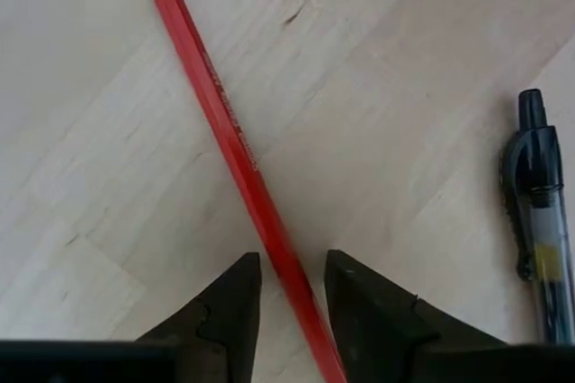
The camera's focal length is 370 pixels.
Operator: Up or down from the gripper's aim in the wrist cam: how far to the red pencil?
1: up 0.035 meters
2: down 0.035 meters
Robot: 1
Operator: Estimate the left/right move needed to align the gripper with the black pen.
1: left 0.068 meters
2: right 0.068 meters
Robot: 2
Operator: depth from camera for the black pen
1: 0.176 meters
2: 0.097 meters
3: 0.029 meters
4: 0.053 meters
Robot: 2
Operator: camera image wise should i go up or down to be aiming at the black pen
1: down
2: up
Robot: 2
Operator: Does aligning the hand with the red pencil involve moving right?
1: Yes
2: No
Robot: 2
